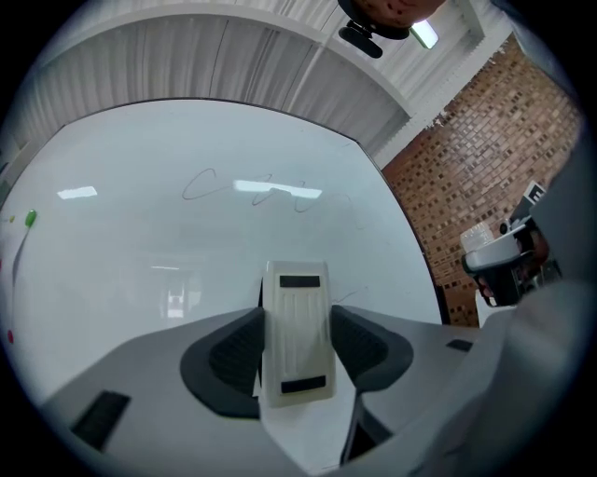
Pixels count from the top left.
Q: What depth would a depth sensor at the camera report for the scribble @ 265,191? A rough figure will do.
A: About 20 cm
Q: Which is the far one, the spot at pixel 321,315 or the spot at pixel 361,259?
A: The spot at pixel 361,259
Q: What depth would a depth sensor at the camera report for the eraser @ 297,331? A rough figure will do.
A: About 9 cm
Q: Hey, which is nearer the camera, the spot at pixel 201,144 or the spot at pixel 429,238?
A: The spot at pixel 201,144
